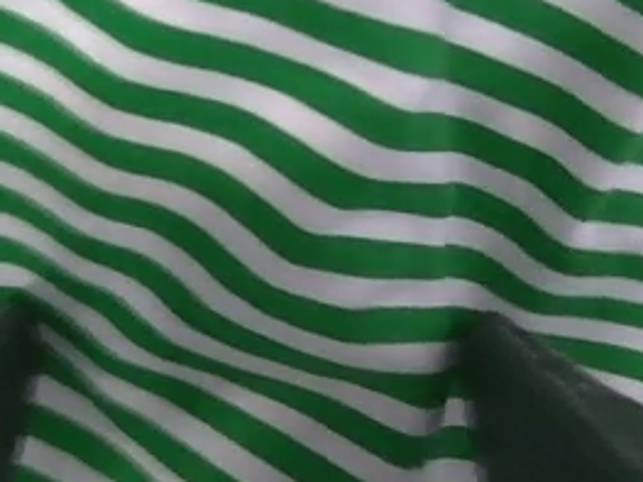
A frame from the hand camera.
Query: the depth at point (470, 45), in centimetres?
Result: About 12.5 centimetres
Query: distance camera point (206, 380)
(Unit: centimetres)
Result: About 13.8 centimetres
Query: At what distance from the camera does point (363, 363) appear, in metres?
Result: About 0.137 metres
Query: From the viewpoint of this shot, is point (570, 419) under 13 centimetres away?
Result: Yes
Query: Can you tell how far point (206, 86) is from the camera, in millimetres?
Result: About 120 millimetres
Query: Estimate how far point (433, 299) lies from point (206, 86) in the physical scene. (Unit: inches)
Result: About 1.7 inches
